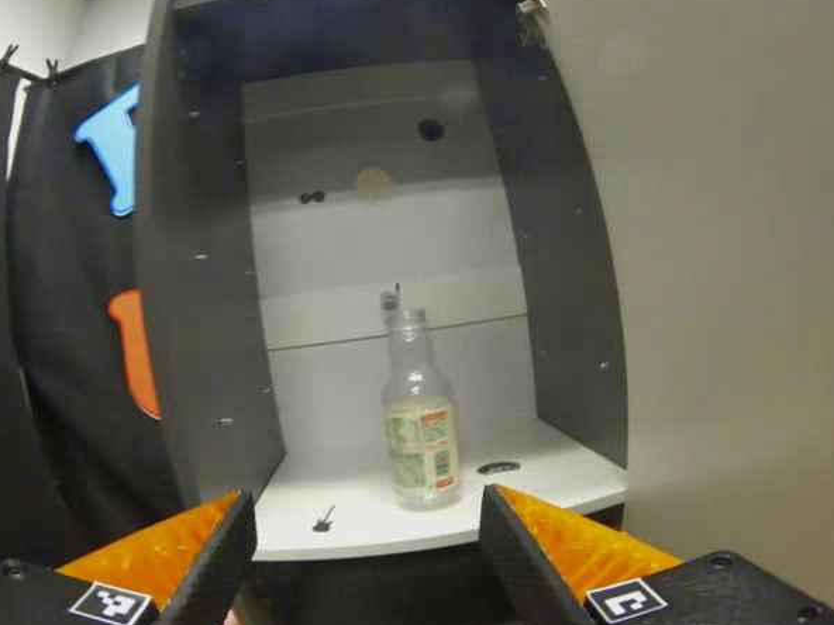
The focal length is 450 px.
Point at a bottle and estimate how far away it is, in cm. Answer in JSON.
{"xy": [420, 397], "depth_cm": 36.1}
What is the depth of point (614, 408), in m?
0.36
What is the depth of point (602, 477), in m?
0.35
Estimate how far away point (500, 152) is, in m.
0.58
